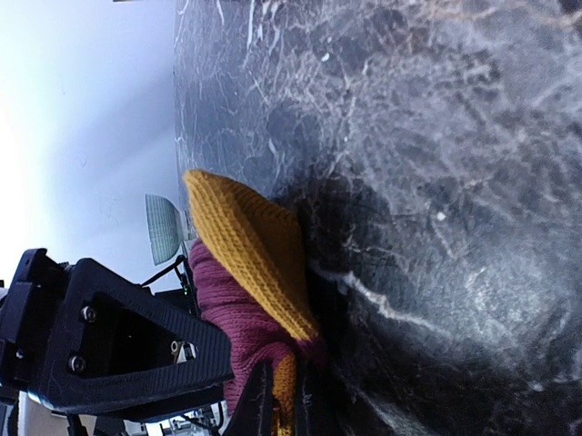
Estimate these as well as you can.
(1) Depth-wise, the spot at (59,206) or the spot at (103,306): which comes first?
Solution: the spot at (103,306)
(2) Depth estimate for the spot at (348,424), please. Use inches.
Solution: around 3.3 inches
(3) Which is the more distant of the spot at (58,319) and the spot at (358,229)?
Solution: the spot at (58,319)
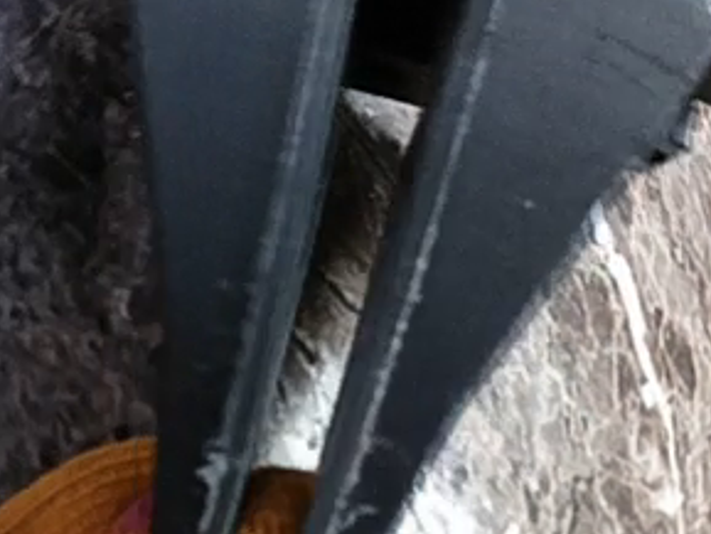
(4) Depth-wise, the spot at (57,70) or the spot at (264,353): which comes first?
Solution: the spot at (264,353)
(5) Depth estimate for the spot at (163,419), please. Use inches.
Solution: around 2.9 inches
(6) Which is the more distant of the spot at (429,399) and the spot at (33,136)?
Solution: the spot at (33,136)
